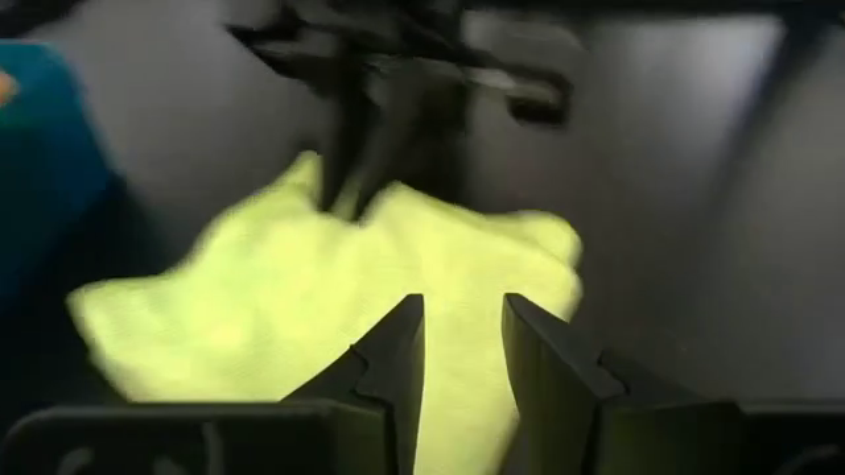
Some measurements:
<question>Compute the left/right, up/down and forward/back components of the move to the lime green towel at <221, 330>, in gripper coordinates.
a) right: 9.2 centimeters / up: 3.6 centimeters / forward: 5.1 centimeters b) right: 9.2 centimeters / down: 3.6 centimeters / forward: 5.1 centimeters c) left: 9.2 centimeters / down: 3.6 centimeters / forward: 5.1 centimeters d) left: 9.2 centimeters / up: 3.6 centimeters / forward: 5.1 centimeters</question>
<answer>c</answer>
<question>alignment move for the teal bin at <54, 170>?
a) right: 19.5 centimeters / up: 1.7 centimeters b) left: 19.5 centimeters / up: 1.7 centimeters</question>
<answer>b</answer>
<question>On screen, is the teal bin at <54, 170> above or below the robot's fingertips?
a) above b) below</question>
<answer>a</answer>
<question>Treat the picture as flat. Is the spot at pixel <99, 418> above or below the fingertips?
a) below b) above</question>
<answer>a</answer>
